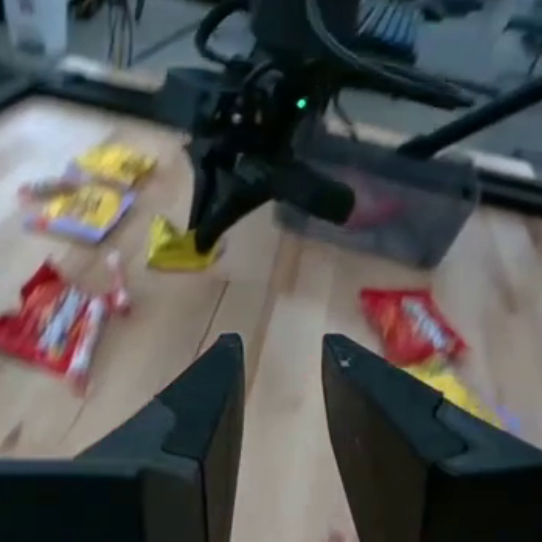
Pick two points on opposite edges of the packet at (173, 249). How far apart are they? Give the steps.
True span ≈ 5.7 cm
Edge pixels: (149, 239), (209, 265)
Span in pixels = √((209 − 149)² + (265 − 239)²) = 65 px
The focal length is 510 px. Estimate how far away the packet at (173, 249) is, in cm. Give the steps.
Depth = focal length × true span ÷ span in pixels = 510 × 5.7 ÷ 65 = 44.7 cm
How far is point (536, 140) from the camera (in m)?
3.24
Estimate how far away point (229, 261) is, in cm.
46.5
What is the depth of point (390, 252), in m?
0.50
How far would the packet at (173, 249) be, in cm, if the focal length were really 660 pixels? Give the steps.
Depth = focal length × true span ÷ span in pixels = 660 × 5.7 ÷ 65 = 57.9 cm
